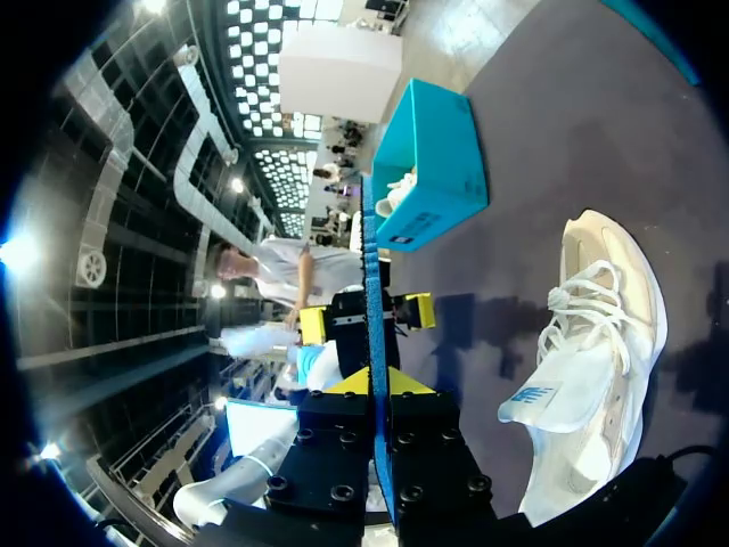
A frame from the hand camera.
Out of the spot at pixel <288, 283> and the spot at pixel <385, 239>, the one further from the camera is the spot at pixel <288, 283>.
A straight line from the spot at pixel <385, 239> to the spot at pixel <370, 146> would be 626 centimeters long.
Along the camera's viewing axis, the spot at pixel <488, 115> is 35 centimeters out.
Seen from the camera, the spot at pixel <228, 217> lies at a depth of 631 centimeters.
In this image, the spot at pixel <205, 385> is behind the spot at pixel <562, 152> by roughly 489 centimeters.
